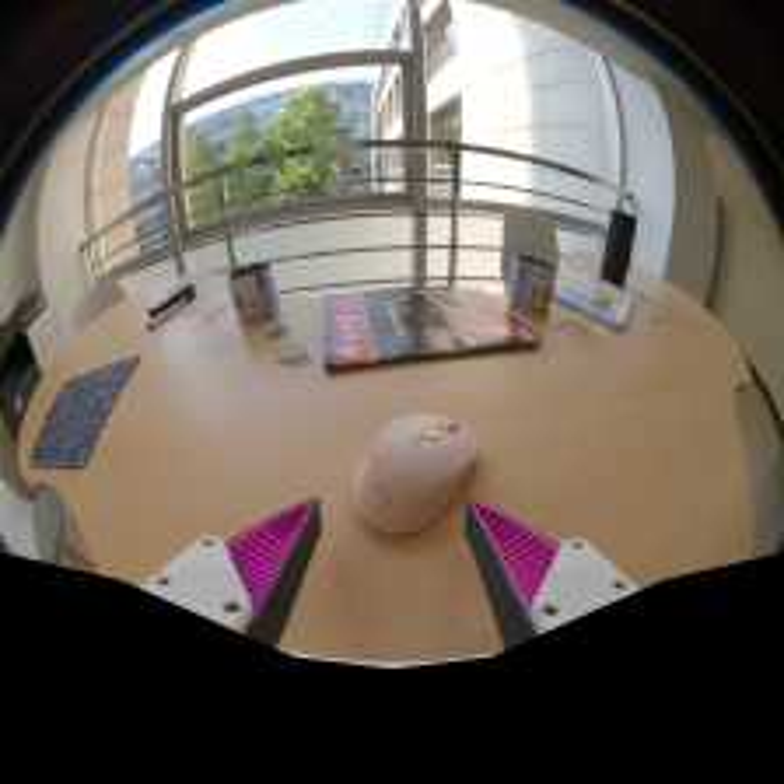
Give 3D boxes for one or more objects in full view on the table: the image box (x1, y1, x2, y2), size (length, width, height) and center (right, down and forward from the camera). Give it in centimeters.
- beige computer mouse: [354, 413, 480, 532]; [9.7, 6.4, 3.9]; [1.8, 5.8, 21.9] cm

